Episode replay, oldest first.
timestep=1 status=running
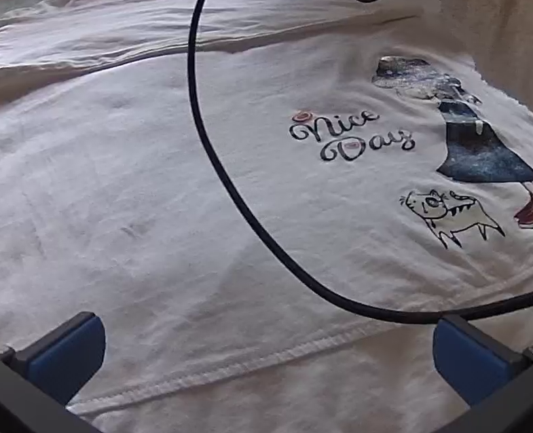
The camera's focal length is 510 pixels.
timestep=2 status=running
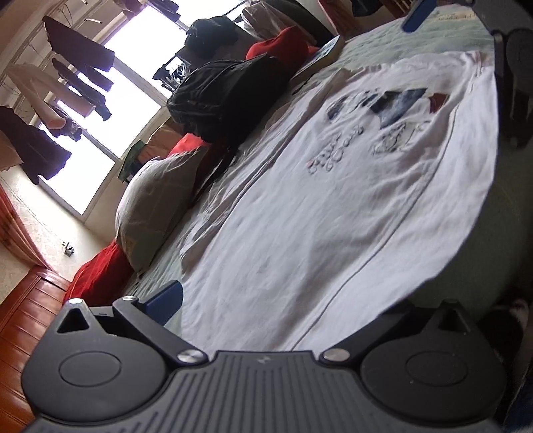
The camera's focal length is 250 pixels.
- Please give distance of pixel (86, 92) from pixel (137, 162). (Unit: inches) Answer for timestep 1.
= 3.6
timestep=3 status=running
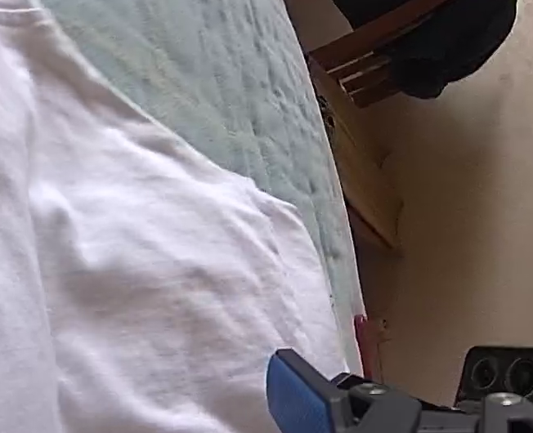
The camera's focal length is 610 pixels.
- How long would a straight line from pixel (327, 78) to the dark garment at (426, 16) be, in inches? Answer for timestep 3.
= 10.3
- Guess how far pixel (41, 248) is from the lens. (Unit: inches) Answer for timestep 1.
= 9.1
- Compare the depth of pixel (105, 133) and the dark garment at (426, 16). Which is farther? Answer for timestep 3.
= dark garment at (426, 16)
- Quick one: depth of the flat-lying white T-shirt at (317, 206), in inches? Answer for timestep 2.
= 8.5
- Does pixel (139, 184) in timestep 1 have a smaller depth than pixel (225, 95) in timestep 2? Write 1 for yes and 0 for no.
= 1
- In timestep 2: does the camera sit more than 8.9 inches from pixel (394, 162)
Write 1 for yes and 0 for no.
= 0
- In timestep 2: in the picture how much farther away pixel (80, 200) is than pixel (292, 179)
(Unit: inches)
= 74.4
